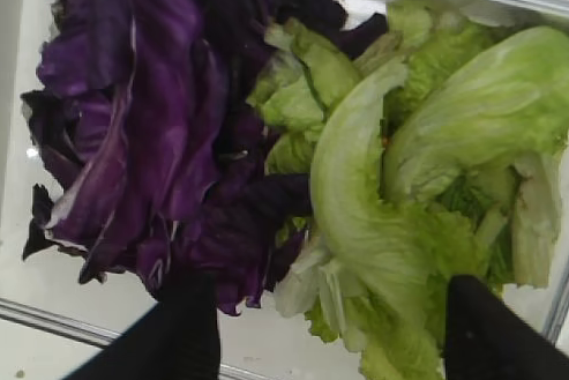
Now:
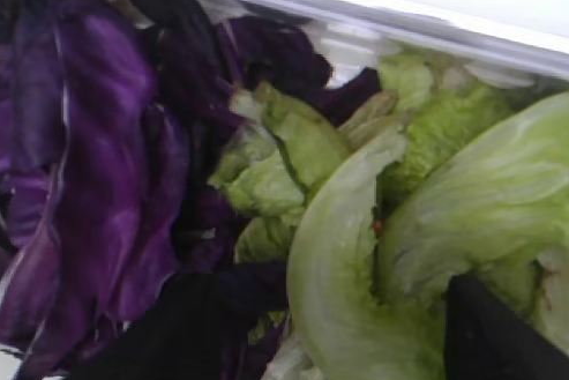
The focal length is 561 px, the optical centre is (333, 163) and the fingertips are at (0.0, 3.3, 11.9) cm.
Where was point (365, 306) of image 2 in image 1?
[373, 203]
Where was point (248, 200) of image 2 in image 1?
[278, 117]
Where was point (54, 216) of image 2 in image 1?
[125, 123]
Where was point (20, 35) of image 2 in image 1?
out of view
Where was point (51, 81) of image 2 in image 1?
[121, 16]
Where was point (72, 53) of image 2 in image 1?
out of view
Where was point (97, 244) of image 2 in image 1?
[154, 153]
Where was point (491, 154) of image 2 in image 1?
[476, 76]
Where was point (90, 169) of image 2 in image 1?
[151, 89]
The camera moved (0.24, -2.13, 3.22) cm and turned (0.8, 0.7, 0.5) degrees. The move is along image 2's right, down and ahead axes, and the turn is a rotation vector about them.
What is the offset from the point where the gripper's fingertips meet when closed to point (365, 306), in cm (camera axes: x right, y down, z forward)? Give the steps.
In image 1: (373, 203)
Lens distortion: small
With the camera's turn undone = (373, 203) rotated by (-0.8, -0.7, -0.5) degrees = (367, 211)
Shift in y = 211 - 306 = -95 px
Pixels from centre = 211 - 163 = 48 px
Depth = (focal length * move down - pixels from centre * move ahead) / shift = (561 * (-2.13) - 48 * 3.22) / (-95) = (-1194.93 - 154.56) / (-95) = -1349.49 / (-95) = 14.2 cm
Right of the camera = (x - centre x) * depth / focal length = (365 - 333) * 14.2 / 561 = 0.8 cm
Down from the camera = (y - centre y) * depth / focal length = (306 - 163) * 14.2 / 561 = 3.6 cm
Offset = (right, down, depth) - fingertips = (0.8, 3.6, 14.2) - (0.0, 3.3, 11.9) = (0.8, 0.3, 2.3) cm
If I closed now, would that point be between the fingertips? no
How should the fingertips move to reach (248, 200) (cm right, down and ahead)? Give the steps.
In image 1: (278, 117)
Lens distortion: small
With the camera's turn undone = (278, 117) rotated by (-0.8, -0.7, -0.5) degrees = (271, 125)
Shift in y = 125 - 200 = -75 px
Pixels from centre = 125 - 163 = -38 px
Depth = (focal length * move down - pixels from centre * move ahead) / shift = (561 * (-2.13) - (-38) * 3.22) / (-75) = (-1194.93 - (-122.36)) / (-75) = -1072.57 / (-75) = 14.3 cm
Right of the camera = (x - centre x) * depth / focal length = (248 - 333) * 14.3 / 561 = -2.2 cm
Down from the camera = (y - centre y) * depth / focal length = (200 - 163) * 14.3 / 561 = 0.9 cm
Offset = (right, down, depth) - fingertips = (-2.2, 0.9, 14.3) - (0.0, 3.3, 11.9) = (-2.2, -2.4, 2.4) cm
If I closed now, would that point be between the fingertips? no
